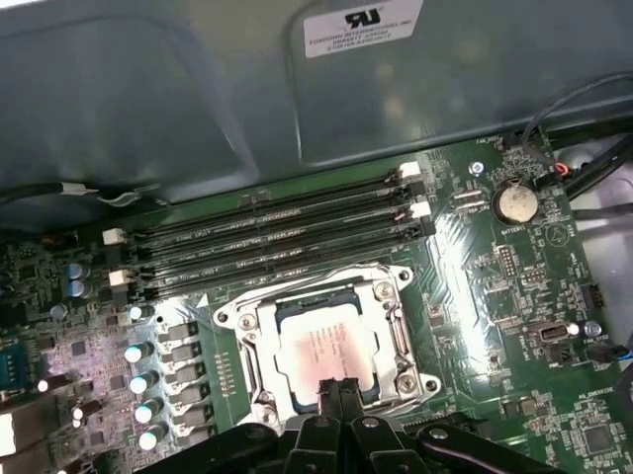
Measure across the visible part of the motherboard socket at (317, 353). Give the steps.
True span ≈ 8.4 cm
Edges: (243, 372), (409, 330)
Span in the image = √((409 − 243)² + (372 − 330)²) = 171 px
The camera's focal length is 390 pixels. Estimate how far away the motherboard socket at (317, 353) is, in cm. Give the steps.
Distance from the camera = focal length × true span ÷ span in the image = 390 × 8.4 ÷ 171 = 19.2 cm
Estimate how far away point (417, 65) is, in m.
0.13
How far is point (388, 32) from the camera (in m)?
0.10
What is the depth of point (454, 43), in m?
0.12
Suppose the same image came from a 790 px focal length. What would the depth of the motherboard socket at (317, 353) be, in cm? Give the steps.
Distance from the camera = focal length × true span ÷ span in the image = 790 × 8.4 ÷ 171 = 38.8 cm
